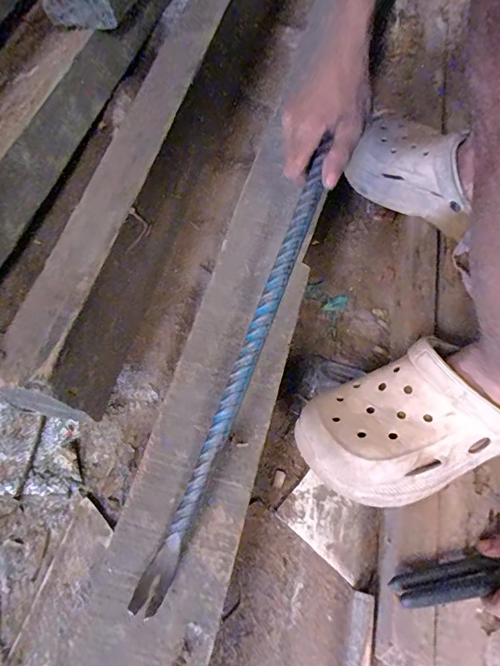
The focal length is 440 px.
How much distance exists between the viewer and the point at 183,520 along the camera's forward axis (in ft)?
1.256

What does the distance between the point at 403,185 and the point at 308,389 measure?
29.4 cm

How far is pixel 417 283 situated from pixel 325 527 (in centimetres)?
31.0

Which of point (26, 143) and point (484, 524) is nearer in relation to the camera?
point (484, 524)

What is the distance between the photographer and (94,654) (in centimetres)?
35.5

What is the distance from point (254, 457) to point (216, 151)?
470 millimetres

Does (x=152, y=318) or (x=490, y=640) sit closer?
(x=490, y=640)

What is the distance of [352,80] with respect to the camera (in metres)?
0.386

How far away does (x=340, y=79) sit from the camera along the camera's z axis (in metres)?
0.384

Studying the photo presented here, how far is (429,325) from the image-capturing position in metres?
0.516

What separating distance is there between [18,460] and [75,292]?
21.5 cm

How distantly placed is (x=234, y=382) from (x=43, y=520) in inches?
10.66

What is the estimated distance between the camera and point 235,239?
0.544 meters

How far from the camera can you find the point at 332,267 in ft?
2.095

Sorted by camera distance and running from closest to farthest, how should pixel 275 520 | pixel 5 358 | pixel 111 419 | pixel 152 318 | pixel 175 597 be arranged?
pixel 175 597 < pixel 5 358 < pixel 275 520 < pixel 111 419 < pixel 152 318

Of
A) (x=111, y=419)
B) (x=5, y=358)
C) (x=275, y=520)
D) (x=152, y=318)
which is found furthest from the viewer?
(x=152, y=318)

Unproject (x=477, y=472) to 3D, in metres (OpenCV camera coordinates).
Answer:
(0.234, 0.143, 0.448)

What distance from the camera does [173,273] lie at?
2.000 feet

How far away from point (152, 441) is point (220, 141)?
479 millimetres

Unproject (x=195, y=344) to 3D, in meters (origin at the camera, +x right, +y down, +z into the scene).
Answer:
(-0.060, 0.013, 0.475)

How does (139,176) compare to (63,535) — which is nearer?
(63,535)

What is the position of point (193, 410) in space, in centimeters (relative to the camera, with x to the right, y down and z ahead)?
(-5.8, 7.9, 44.5)

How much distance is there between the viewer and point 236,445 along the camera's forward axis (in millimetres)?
435
